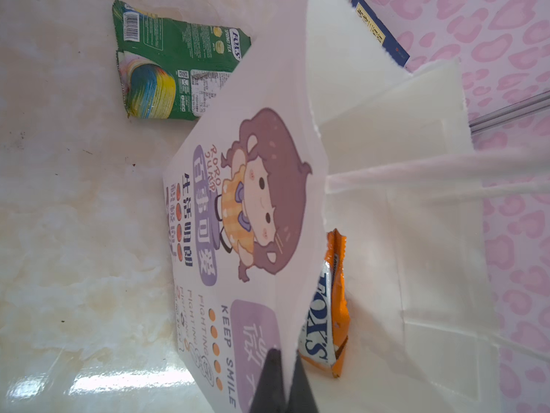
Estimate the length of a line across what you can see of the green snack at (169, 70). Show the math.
True size ≈ 12.7 cm
Edges: (158, 118), (182, 21)
Size in the image = √((182 − 158)² + (118 − 21)²) = 100 px
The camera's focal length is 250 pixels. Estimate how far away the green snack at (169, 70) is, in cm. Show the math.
Depth = focal length × true size ÷ size in the image = 250 × 12.7 ÷ 100 = 31.8 cm
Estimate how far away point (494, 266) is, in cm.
70.8
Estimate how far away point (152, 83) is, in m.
0.281
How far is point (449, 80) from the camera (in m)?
0.133
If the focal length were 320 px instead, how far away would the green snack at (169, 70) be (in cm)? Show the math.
Depth = focal length × true size ÷ size in the image = 320 × 12.7 ÷ 100 = 40.6 cm
